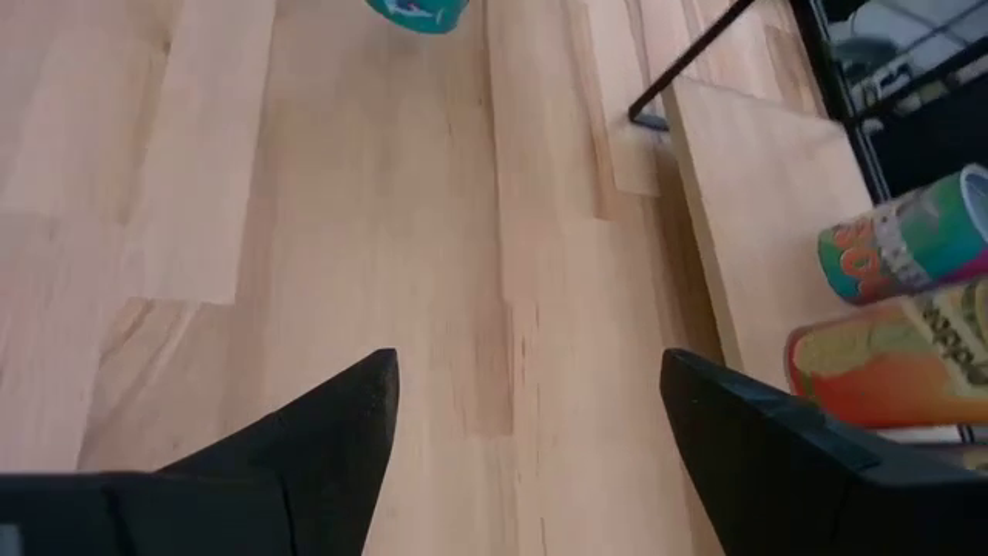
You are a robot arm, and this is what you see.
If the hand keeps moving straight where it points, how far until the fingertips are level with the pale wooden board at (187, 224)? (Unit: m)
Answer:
The pale wooden board at (187, 224) is 0.134 m ahead.
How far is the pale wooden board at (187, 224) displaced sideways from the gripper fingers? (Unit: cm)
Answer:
From here, 15.4 cm left.
